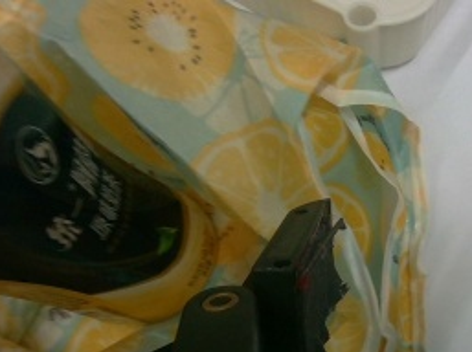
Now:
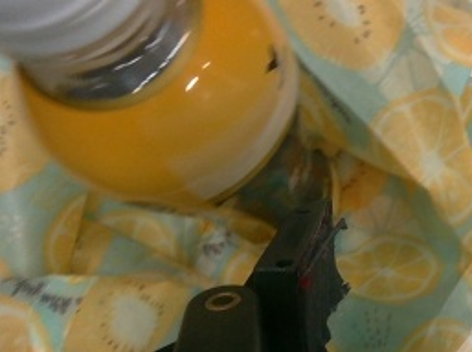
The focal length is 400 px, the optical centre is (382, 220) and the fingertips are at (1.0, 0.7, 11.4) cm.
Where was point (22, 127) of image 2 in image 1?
out of view
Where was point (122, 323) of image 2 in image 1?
out of view
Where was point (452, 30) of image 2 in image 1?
[293, 53]
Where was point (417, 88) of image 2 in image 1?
[252, 120]
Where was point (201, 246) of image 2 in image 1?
[45, 309]
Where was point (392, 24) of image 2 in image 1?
[224, 48]
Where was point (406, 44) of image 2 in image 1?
[239, 70]
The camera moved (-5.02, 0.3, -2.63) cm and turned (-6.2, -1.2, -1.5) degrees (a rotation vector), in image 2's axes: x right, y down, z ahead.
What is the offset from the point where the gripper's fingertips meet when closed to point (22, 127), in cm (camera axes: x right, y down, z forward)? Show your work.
Match in image 1: out of view, so can't triangulate
Depth by eye ≈ 14.9 cm
Right of the camera = (x − centre x) × depth ÷ focal length = (22 − 382) × 14.9 ÷ 400 = -13.4 cm
Down from the camera = (y − centre y) × depth ÷ focal length = (127 − 220) × 14.9 ÷ 400 = -3.5 cm
From the fingertips = (right, down, depth) − fingertips = (-13.4, -3.5, 14.9) − (1.0, 0.7, 11.4) = (-14.4, -4.2, 3.5) cm
Between the fingers? no
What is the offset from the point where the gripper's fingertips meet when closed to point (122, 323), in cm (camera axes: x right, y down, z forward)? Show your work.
Match in image 1: out of view, so can't triangulate
Depth by eye ≈ 13.3 cm
Right of the camera = (x − centre x) × depth ÷ focal length = (122 − 382) × 13.3 ÷ 400 = -8.6 cm
Down from the camera = (y − centre y) × depth ÷ focal length = (323 − 220) × 13.3 ÷ 400 = 3.4 cm
From the fingertips = (right, down, depth) − fingertips = (-8.6, 3.4, 13.3) − (1.0, 0.7, 11.4) = (-9.6, 2.7, 1.9) cm
Between the fingers? no
